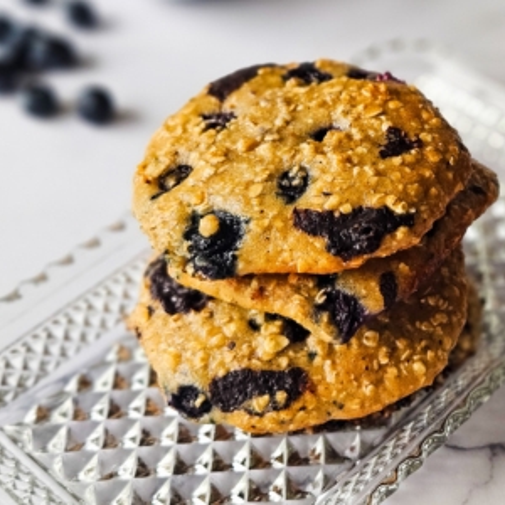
Query: Tell me if the round cookie at (298, 172) is nearer to the camera than 600 mm. Answer in JSON.
Result: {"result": true}
Query: Which one's nearer, point (376, 157) or point (74, 297)? Answer in JSON.
Result: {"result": "point (376, 157)"}
Query: Depth of the stack of cookie at (305, 246) from the viewer, in millimetres? Answer in JSON.
Result: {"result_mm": 275}
Query: From this vantage point, how far off is point (421, 357), in millimetres? Answer in JSON.
Result: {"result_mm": 295}
Query: What's the camera depth reading for the bottom cookie at (290, 359), in millimetres? Answer in JSON.
Result: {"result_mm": 290}
Query: I'd like the distance from the camera to point (249, 211). In millimetres, please. Answer in JSON.
Result: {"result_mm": 280}
Query: What's the as-the-crow-flies distance from the bottom cookie at (290, 359) to the round cookie at (298, 172), in millimetres? Answer in JSON.
Result: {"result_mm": 41}
